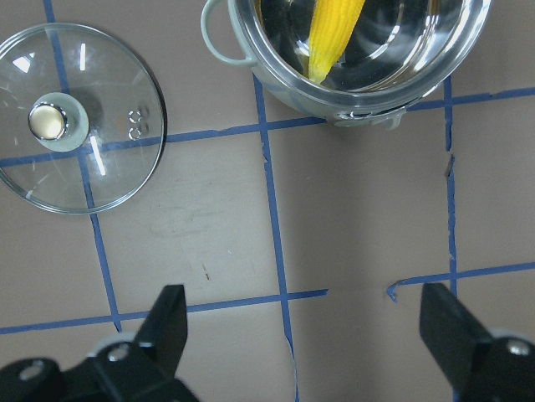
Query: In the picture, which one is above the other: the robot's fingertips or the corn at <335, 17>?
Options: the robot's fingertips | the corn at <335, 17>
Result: the corn at <335, 17>
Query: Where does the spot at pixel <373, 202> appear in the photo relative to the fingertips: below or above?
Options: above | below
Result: above
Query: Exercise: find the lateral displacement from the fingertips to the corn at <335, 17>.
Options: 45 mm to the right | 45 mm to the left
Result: 45 mm to the right
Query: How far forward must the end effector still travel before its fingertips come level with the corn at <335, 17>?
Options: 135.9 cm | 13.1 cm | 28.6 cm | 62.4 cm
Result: 28.6 cm
